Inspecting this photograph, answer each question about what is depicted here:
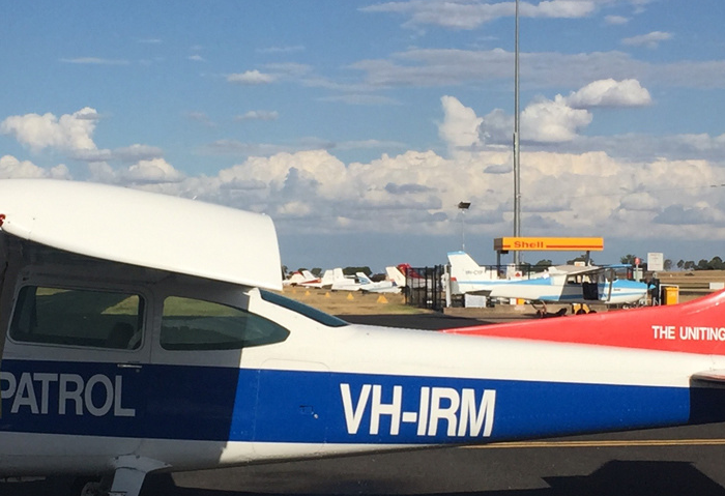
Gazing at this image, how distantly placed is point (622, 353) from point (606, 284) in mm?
45720

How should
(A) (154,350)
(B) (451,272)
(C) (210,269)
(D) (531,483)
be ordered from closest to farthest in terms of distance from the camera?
(C) (210,269) → (A) (154,350) → (D) (531,483) → (B) (451,272)

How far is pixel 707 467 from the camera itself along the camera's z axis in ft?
38.3

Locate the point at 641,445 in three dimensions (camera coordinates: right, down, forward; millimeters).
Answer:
(3297, 2348, 13224)

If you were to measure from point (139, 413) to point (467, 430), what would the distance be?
2287 mm

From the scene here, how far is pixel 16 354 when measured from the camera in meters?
7.12

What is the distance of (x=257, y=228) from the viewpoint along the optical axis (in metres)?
6.15

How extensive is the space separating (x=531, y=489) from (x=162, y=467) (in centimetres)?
429

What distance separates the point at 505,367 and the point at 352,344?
112cm

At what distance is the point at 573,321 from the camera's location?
8681mm

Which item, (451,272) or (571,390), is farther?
(451,272)

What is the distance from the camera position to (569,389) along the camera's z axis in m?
8.04

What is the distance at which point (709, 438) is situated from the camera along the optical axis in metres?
13.9

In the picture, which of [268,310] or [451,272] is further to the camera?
[451,272]

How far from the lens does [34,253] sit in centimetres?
681

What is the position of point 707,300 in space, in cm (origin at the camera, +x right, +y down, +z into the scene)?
(264, 41, 867)

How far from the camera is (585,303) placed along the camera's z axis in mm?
54494

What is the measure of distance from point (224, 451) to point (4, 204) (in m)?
2.48

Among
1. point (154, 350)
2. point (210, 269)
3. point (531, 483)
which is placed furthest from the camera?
point (531, 483)

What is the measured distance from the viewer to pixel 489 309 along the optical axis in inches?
2380

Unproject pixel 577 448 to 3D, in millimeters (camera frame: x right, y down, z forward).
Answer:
(2517, 2363, 13078)

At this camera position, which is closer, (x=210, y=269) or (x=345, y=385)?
(x=210, y=269)

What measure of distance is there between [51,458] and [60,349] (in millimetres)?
720
